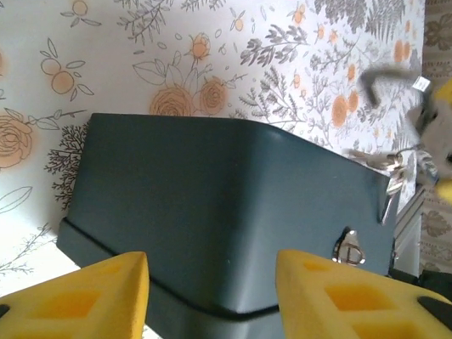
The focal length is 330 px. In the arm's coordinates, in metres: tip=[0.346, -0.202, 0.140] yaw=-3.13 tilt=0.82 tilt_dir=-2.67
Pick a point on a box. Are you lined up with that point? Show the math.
Box: pixel (220, 211)
Going straight down, the gripper lands at: (55, 189)
Error right in the picture ≈ 0.012 m
Error up in the picture ≈ 0.011 m (measured in the arm's xy plane; from this camera angle, the point appears below the landing spot)
Picture right, in the arm's axes = (cos(yaw), sin(yaw)) = (cos(-3.13), sin(-3.13)) = (-1.000, -0.012)
Picture up, in the arm's axes = (-sin(yaw), cos(yaw)) = (0.012, -1.000)
Move = error right × picture right + error up × picture up = 0.012 × (-1.000, -0.012) + 0.011 × (0.012, -1.000) = (-0.012, -0.011) m
Target = tip + move = (0.346, -0.202) + (-0.012, -0.011) = (0.334, -0.213) m
Length of the move = √((-0.012)² + (-0.011)²) = 0.016 m
Lined up (within 0.02 m)? 0.016 < 0.02, so yes
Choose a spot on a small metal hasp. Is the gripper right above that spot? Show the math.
Small metal hasp: pixel (349, 247)
Going straight down, the gripper lands at: (55, 189)
Error right in the picture ≈ 0.085 m
Error up in the picture ≈ -0.021 m
Picture right, in the arm's axes = (cos(yaw), sin(yaw)) = (cos(-3.13), sin(-3.13)) = (-1.000, -0.012)
Picture up, in the arm's axes = (-sin(yaw), cos(yaw)) = (0.012, -1.000)
Move = error right × picture right + error up × picture up = 0.085 × (-1.000, -0.012) + (-0.021) × (0.012, -1.000) = (-0.085, 0.020) m
Target = tip + move = (0.346, -0.202) + (-0.085, 0.020) = (0.261, -0.182) m
Length of the move = √((-0.085)² + 0.020²) = 0.087 m
Lined up (within 0.02 m)? 0.087 ≥ 0.02, so no
